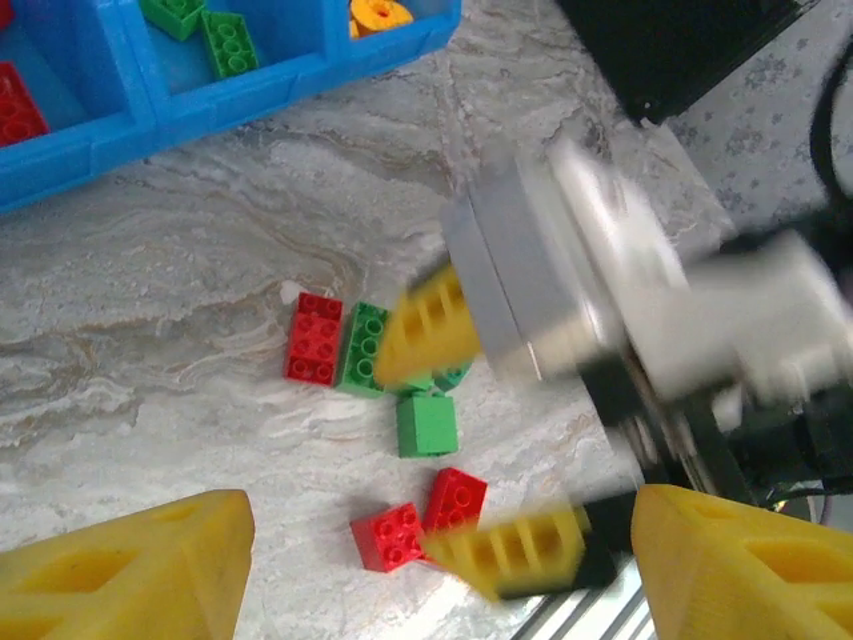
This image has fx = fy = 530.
Horizontally in the photo, is the path from the red lego near [387, 536] to the blue tray near [123, 92] to the right or to the left? Format: JSON -> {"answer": "left"}
Compared to the red lego near [387, 536], is the blue tray near [123, 92] down or up on screen? Format: JSON -> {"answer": "up"}
Would the red lego near [387, 536] turn out too wide for fingers spreading to 2 cm? Format: JSON -> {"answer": true}
